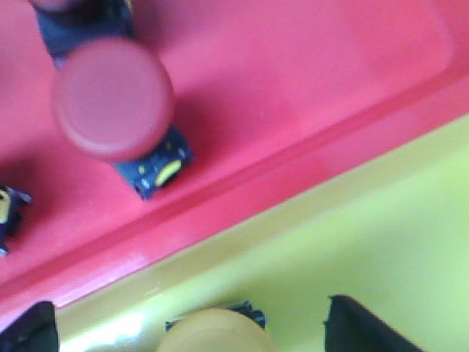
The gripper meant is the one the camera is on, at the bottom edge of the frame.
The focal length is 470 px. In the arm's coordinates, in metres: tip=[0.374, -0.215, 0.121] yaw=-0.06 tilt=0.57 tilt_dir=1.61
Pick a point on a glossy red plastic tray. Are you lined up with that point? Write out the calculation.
Glossy red plastic tray: pixel (303, 81)
Going straight down, the gripper lands at: (208, 330)
Error right in the image ~ 0.045 m
Error up in the image ~ 0.112 m
Image right, in the arm's axes = (cos(yaw), sin(yaw)) = (cos(-0.06), sin(-0.06)) = (0.998, -0.060)
Image up, in the arm's axes = (-sin(yaw), cos(yaw)) = (0.060, 0.998)
Move = error right * image right + error up * image up = 0.045 * (0.998, -0.060) + 0.112 * (0.060, 0.998) = (0.052, 0.109) m
Goal = tip + move = (0.374, -0.215) + (0.052, 0.109) = (0.426, -0.106) m
Distance to move = sqrt(0.052**2 + 0.109**2) = 0.121 m
Lined up (within 0.02 m)? 0.121 >= 0.02, so no
